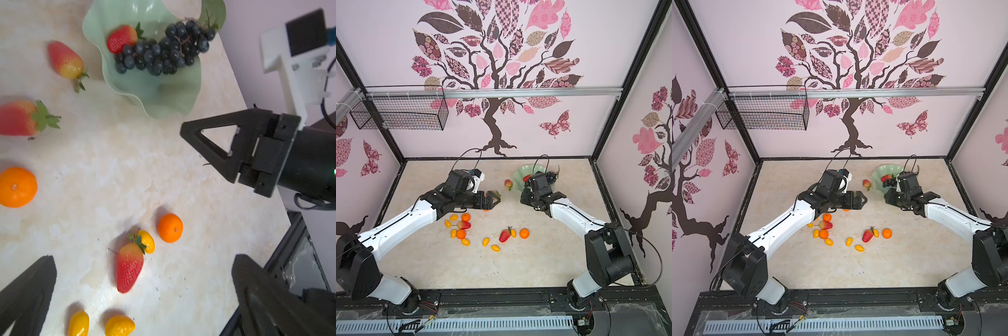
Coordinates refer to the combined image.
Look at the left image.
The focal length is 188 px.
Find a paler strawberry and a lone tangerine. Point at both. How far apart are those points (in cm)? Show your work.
Paler strawberry: at (66, 59), depth ≈ 26.5 cm
Lone tangerine: at (14, 188), depth ≈ 20.3 cm
Difference across the image ≈ 16.4 cm
Depth difference = 26.5 - 20.3 = 6.2 cm
Total distance = sqrt(difference across the image^2 + depth difference^2) = sqrt(16.4^2 + 6.2^2) = 17.5 cm
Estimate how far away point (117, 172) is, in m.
0.304
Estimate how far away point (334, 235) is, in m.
0.548
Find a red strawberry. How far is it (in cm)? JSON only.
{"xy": [122, 38], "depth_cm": 32.4}
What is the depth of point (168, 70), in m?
0.350
